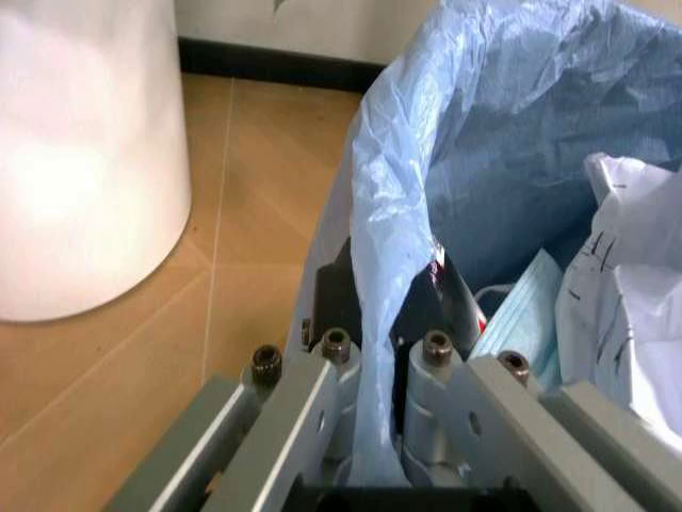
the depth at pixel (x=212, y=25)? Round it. ~78 centimetres
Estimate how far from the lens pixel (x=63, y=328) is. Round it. ~45 centimetres
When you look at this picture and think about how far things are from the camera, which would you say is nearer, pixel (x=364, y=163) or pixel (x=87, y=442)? pixel (x=364, y=163)
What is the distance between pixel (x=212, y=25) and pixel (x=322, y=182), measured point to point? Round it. ~39 centimetres
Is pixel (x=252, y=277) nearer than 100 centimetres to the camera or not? yes
